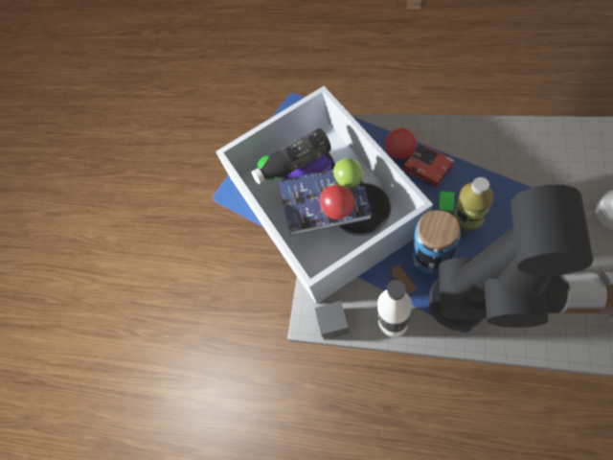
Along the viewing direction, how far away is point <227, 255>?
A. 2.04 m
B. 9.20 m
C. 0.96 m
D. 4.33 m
A
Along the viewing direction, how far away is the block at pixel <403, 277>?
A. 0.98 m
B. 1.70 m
A
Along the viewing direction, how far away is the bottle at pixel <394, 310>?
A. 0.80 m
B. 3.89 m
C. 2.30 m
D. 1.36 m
A
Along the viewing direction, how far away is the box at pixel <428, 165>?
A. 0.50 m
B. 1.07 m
B
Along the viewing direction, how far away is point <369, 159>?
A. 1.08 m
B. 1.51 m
A
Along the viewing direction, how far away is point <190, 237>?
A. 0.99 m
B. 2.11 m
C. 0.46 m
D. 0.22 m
B
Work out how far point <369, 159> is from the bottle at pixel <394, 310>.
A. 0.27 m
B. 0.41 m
B
